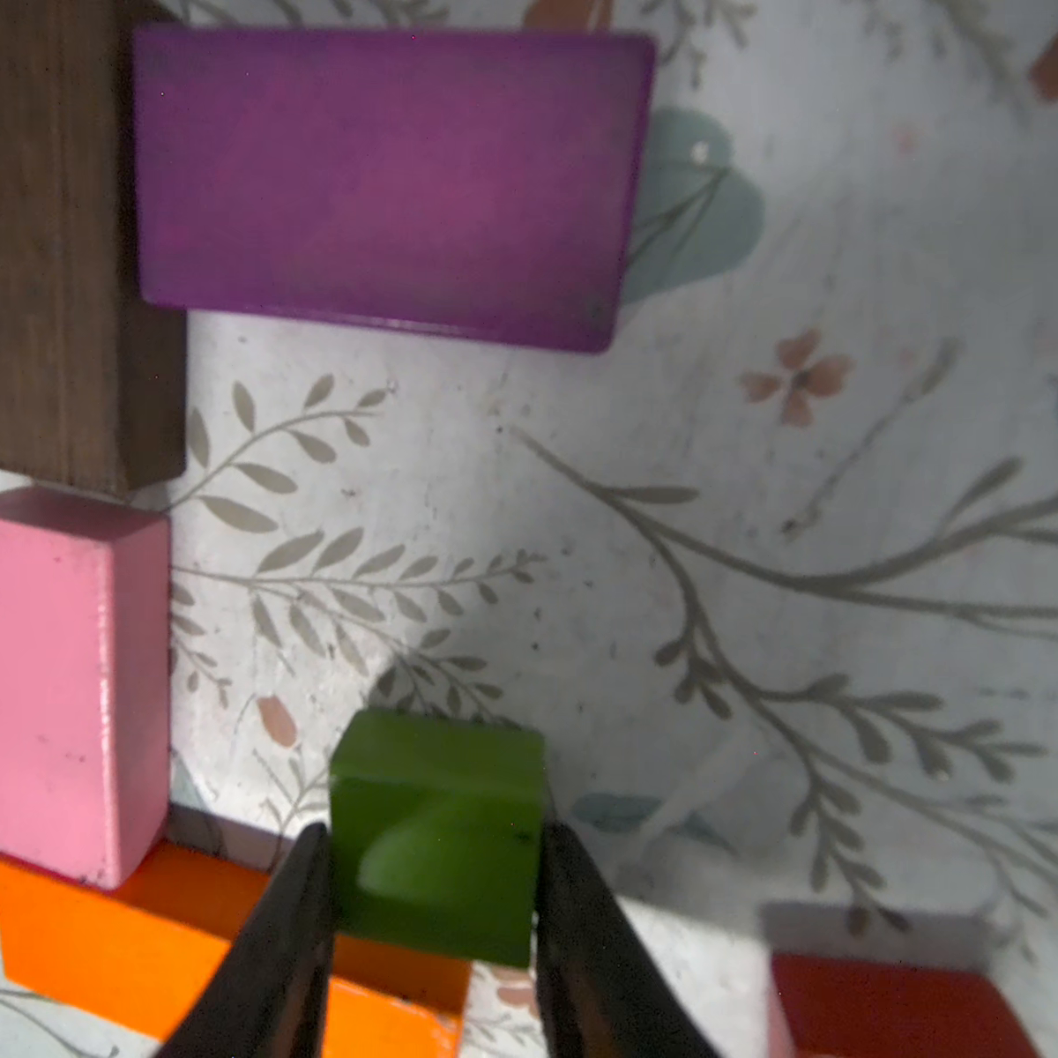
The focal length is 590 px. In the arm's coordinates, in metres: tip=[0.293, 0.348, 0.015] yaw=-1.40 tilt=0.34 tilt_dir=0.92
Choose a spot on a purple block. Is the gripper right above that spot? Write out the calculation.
Purple block: pixel (391, 183)
Spot straight below the gripper: (446, 857)
Offset right in the image ≈ -0.004 m
Offset up in the image ≈ 0.090 m
Image right, in the arm's axes = (cos(yaw), sin(yaw)) = (cos(-1.40), sin(-1.40)) = (0.170, -0.985)
Image up, in the arm's axes = (-sin(yaw), cos(yaw)) = (0.985, 0.170)
Move = offset right · image right + offset up · image up = -0.004 · (0.170, -0.985) + 0.090 · (0.985, 0.170) = (0.088, 0.019) m
Goal = tip + move = (0.293, 0.348) + (0.088, 0.019) = (0.381, 0.367) m
Distance to move = √(0.088² + 0.019²) = 0.090 m
Lined up (within 0.02 m)? 0.090 ≥ 0.02, so no
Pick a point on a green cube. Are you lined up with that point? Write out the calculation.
Green cube: pixel (437, 786)
Spot straight below the gripper: (446, 857)
Offset right in the image ≈ 0.001 m
Offset up in the image ≈ 0.019 m
Image right, in the arm's axes = (cos(yaw), sin(yaw)) = (cos(-1.40), sin(-1.40)) = (0.170, -0.985)
Image up, in the arm's axes = (-sin(yaw), cos(yaw)) = (0.985, 0.170)
Move = offset right · image right + offset up · image up = 0.001 · (0.170, -0.985) + 0.019 · (0.985, 0.170) = (0.019, 0.002) m
Goal = tip + move = (0.293, 0.348) + (0.019, 0.002) = (0.312, 0.350) m
Distance to move = √(0.019² + 0.002²) = 0.019 m
Lined up (within 0.02 m)? 0.019 < 0.02, so yes
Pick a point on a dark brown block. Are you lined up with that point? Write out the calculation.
Dark brown block: pixel (45, 247)
Spot straight below the gripper: (446, 857)
Offset right in the image ≈ -0.051 m
Offset up in the image ≈ 0.086 m
Image right, in the arm's axes = (cos(yaw), sin(yaw)) = (cos(-1.40), sin(-1.40)) = (0.170, -0.985)
Image up, in the arm's axes = (-sin(yaw), cos(yaw)) = (0.985, 0.170)
Move = offset right · image right + offset up · image up = -0.051 · (0.170, -0.985) + 0.086 · (0.985, 0.170) = (0.076, 0.065) m
Goal = tip + move = (0.293, 0.348) + (0.076, 0.065) = (0.369, 0.413) m
Distance to move = √(0.076² + 0.065²) = 0.100 m
Lined up (within 0.02 m)? 0.100 ≥ 0.02, so no
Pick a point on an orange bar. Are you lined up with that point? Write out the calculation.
Orange bar: pixel (136, 943)
Spot straight below the gripper: (446, 857)
Offset right in the image ≈ -0.054 m
Offset up in the image ≈ -0.021 m
Image right, in the arm's axes = (cos(yaw), sin(yaw)) = (cos(-1.40), sin(-1.40)) = (0.170, -0.985)
Image up, in the arm's axes = (-sin(yaw), cos(yaw)) = (0.985, 0.170)
Move = offset right · image right + offset up · image up = -0.054 · (0.170, -0.985) + (-0.021) · (0.985, 0.170) = (-0.030, 0.050) m
Goal = tip + move = (0.293, 0.348) + (-0.030, 0.050) = (0.263, 0.398) m
Distance to move = √((-0.030)² + 0.050²) = 0.058 m
Lined up (within 0.02 m)? 0.058 ≥ 0.02, so no
